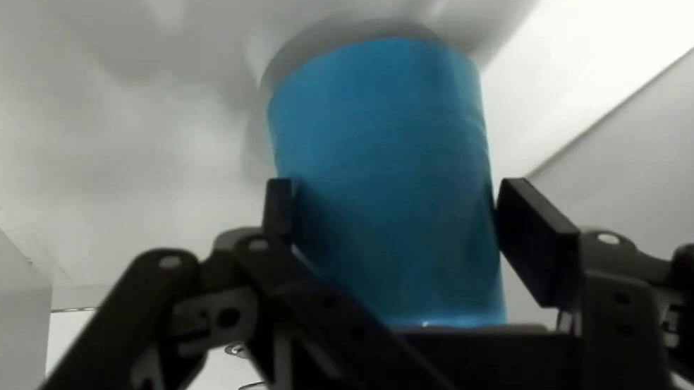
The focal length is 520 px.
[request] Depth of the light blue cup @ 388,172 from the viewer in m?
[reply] Roughly 0.147 m from the viewpoint.
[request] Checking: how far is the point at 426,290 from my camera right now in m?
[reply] The point at 426,290 sits about 0.140 m away.
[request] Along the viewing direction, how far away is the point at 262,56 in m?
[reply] About 0.168 m.
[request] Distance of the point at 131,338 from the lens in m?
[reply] Close to 0.088 m.
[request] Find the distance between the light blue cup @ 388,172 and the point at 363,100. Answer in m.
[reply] Just about 0.023 m.
